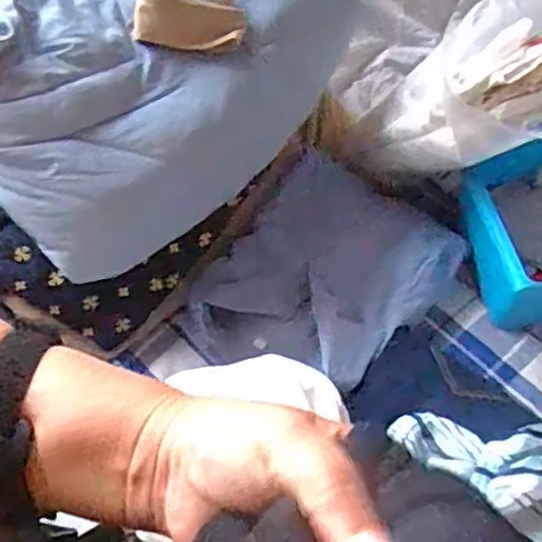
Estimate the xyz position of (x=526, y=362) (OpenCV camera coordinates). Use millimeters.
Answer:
(296, 106, 827)

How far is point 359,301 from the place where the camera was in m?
0.810

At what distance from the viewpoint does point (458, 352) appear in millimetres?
817

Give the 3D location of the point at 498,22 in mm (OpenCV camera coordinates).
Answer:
(265, -291, 807)

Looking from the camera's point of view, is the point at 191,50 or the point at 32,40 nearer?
the point at 32,40

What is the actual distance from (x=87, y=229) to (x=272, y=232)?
0.253 m

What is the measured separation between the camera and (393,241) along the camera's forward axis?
857 mm

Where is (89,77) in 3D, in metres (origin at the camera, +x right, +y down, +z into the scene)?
(-0.173, -0.184, 0.637)

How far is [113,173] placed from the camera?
636 mm

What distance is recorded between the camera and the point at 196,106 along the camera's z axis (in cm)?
66.7

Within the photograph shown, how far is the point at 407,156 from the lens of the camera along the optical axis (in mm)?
767

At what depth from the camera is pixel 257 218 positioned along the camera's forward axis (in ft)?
2.729

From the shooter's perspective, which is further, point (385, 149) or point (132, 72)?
point (385, 149)

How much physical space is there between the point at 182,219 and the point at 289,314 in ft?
0.574

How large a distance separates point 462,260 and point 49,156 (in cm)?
49.9

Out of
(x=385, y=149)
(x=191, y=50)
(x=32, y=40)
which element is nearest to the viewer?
(x=32, y=40)

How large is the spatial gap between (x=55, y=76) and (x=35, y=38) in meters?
0.040

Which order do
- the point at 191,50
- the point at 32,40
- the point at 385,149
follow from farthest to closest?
the point at 385,149, the point at 191,50, the point at 32,40

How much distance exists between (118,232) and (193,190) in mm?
89

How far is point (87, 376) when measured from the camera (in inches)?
11.46

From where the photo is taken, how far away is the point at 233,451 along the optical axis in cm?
25.0

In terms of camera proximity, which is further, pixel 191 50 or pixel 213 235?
pixel 213 235

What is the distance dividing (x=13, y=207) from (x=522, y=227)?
23.61 inches
